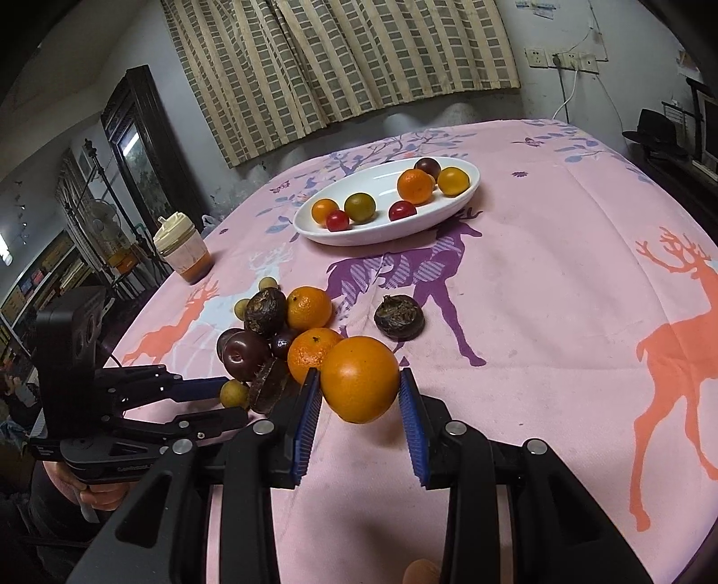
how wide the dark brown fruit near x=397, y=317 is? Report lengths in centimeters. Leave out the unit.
3.5
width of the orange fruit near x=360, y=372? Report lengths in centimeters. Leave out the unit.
3.6
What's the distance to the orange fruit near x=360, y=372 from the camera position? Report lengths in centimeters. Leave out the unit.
10.9
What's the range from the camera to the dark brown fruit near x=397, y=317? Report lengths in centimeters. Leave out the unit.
18.9
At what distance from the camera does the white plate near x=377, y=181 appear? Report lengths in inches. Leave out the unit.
16.7
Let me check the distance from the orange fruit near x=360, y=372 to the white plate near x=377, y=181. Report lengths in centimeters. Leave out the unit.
39.3
